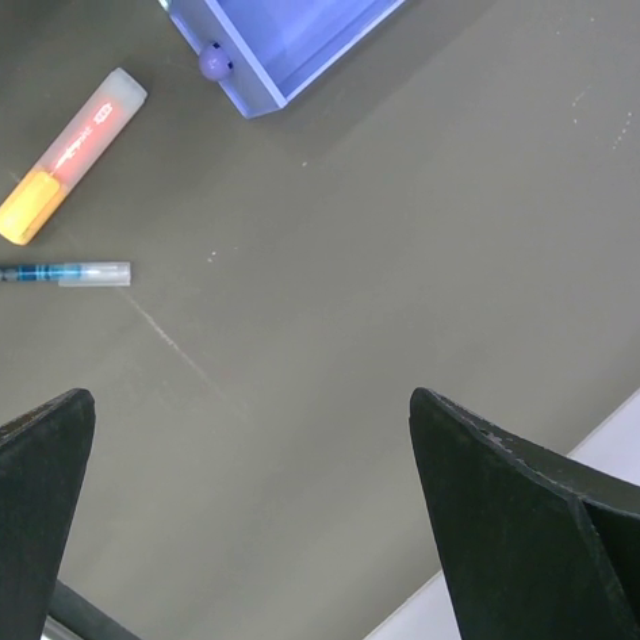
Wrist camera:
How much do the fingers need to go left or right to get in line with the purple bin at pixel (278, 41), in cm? right by 1.3 cm
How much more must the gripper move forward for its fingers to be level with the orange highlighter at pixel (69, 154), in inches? approx. 7.5 in
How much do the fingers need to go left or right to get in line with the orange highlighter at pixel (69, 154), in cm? left by 10.7 cm
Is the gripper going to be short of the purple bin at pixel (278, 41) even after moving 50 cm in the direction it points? no
